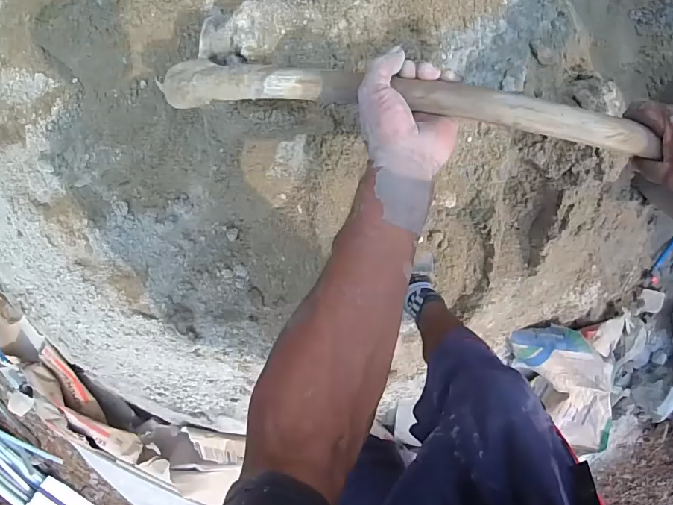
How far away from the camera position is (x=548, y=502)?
1.432ft

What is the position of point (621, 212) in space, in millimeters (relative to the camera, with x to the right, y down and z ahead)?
(906, -110, 1255)

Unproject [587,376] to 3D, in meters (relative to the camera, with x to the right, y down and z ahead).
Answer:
(0.844, 0.446, 1.359)

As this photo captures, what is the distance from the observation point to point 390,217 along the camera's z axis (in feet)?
1.164

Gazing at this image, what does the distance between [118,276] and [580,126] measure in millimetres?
880

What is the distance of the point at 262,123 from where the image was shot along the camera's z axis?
54.2cm

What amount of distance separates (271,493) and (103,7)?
2.599ft

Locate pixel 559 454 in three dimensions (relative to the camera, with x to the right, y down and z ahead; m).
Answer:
(0.272, 0.261, 0.488)

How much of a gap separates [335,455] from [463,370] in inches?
15.04

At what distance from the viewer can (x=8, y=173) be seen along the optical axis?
0.761m

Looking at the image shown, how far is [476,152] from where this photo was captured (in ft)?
2.856

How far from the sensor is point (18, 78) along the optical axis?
2.516 feet

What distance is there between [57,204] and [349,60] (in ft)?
2.078

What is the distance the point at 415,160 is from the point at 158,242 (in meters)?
0.706

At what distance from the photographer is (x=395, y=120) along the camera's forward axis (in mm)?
364

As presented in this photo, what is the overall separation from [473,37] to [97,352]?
1.335 meters

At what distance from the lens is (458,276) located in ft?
3.344

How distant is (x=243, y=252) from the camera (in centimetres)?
97.0
